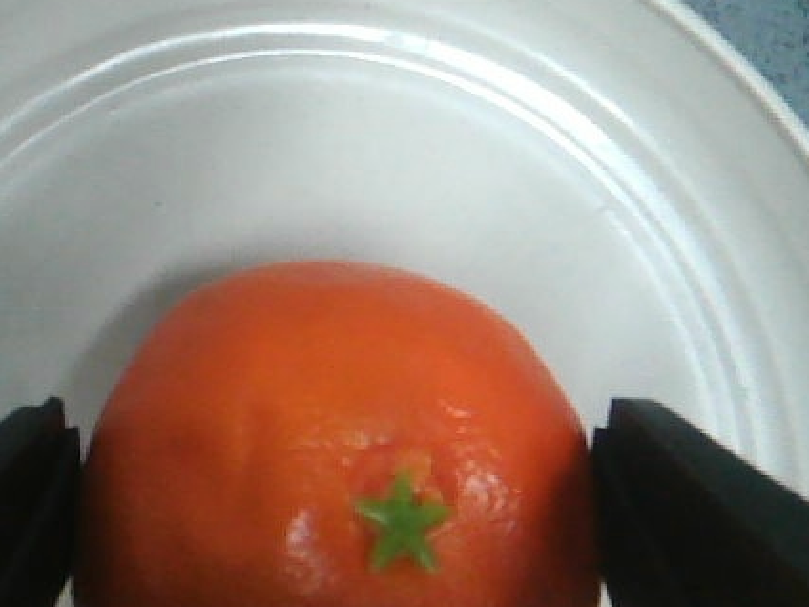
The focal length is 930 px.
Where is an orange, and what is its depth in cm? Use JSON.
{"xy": [344, 502], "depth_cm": 9.6}
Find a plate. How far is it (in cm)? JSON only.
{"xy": [298, 63], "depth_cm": 16.7}
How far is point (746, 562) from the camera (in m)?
0.081
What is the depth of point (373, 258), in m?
0.169
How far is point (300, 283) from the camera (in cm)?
11.6
